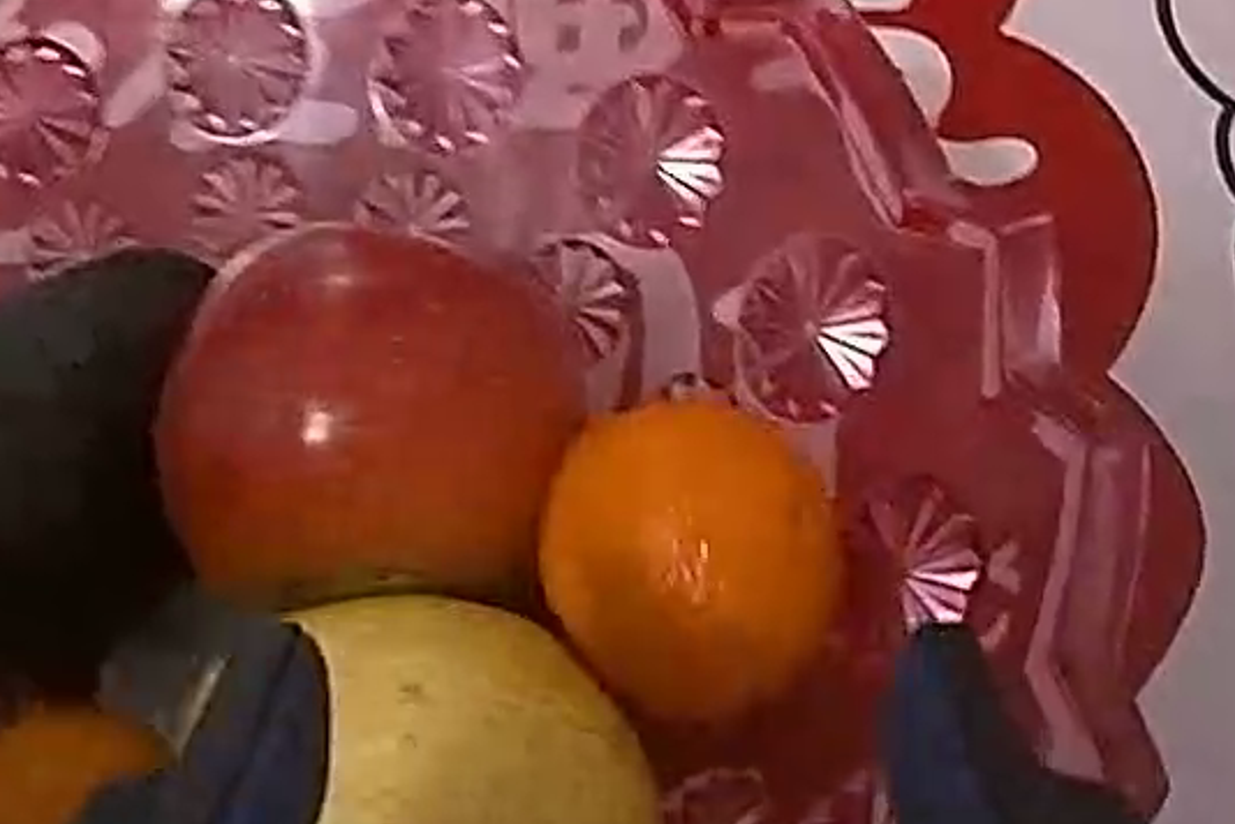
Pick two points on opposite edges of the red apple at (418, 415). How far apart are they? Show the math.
Physical size: about 6.5 cm
Endpoints: (158, 415), (581, 415)
Apparent size = 581 - 158 = 423 px
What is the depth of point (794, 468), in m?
0.188
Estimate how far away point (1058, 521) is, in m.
0.176
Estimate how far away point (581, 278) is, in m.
0.247
